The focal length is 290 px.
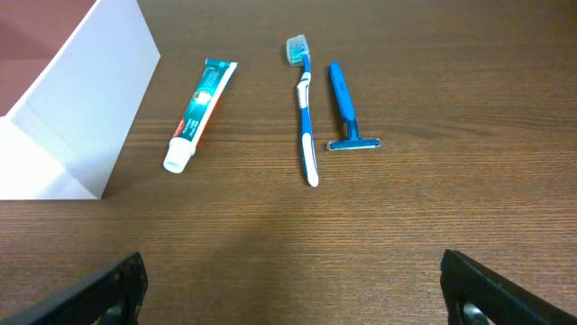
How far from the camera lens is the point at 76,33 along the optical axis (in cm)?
20.7

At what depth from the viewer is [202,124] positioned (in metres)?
0.26

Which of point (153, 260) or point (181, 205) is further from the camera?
point (181, 205)

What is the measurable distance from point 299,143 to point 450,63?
7.90 inches

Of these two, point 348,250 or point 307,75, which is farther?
point 307,75

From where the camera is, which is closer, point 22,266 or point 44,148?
point 44,148

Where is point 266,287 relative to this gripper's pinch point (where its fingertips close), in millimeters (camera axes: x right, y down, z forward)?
(-13, 48, 98)

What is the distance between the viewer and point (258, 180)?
241 millimetres

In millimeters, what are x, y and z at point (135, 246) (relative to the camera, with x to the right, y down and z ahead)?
(-109, 62, 212)

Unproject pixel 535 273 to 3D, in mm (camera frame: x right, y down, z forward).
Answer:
(164, 73, 191)

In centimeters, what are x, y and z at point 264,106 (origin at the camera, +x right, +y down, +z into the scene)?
(-2.1, -5.5, 29.1)

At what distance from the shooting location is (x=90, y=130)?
22.2 centimetres

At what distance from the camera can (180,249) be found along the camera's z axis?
0.21m

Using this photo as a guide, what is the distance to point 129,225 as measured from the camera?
0.728 ft

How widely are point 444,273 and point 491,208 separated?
0.539 ft

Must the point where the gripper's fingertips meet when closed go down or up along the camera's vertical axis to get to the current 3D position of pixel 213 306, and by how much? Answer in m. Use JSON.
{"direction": "down", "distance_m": 0.058}

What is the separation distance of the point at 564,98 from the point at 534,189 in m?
0.13

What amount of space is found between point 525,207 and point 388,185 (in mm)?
101

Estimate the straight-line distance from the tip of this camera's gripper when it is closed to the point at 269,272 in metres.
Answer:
0.11

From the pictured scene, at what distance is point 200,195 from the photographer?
235mm

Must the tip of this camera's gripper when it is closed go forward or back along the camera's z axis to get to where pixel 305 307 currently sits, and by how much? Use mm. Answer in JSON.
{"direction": "forward", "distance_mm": 90}

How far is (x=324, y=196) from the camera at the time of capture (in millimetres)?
230

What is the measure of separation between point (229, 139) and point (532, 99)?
0.970 ft

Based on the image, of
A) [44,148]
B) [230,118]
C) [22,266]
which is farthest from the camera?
[230,118]

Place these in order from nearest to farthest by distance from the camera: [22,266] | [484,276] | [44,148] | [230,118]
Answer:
1. [484,276]
2. [44,148]
3. [22,266]
4. [230,118]

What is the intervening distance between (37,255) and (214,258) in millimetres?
130

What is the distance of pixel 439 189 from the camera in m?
0.23
